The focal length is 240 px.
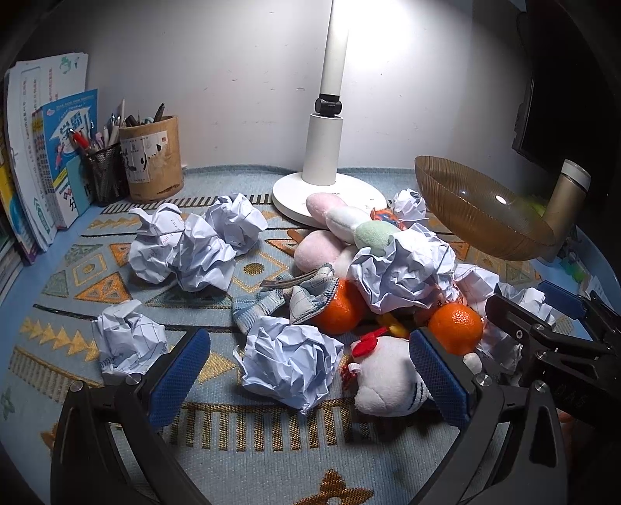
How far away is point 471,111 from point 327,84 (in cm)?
32.3

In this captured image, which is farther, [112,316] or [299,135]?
[299,135]

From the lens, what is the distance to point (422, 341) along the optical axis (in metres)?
0.096

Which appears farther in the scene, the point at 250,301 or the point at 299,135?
the point at 299,135

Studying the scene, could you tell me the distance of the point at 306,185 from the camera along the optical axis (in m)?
0.328

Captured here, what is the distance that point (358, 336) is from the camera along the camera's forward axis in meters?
0.170

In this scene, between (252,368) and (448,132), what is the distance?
497 mm

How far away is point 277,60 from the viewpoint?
0.875 ft

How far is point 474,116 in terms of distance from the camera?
0.332m

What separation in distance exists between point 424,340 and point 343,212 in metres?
0.133

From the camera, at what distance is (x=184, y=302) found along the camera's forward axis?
0.177 m

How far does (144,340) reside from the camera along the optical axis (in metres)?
0.125

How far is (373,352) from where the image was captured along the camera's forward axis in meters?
0.124

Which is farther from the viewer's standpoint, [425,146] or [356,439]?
[425,146]

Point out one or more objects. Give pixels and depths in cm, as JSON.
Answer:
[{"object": "white plush cat", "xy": [387, 383], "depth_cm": 10.3}, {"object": "wooden pen cup", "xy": [153, 159], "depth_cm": 26.1}, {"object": "white lamp", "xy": [325, 155], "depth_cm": 30.3}, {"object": "patterned mat", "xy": [248, 435], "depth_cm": 10.8}, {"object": "crumpled paper ball", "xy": [289, 363], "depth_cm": 11.3}]

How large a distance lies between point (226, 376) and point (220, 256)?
9.0cm

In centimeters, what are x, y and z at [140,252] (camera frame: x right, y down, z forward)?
(-13.9, -0.6, 16.2)

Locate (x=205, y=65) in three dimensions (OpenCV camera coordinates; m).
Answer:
(-0.158, -0.300, 0.253)
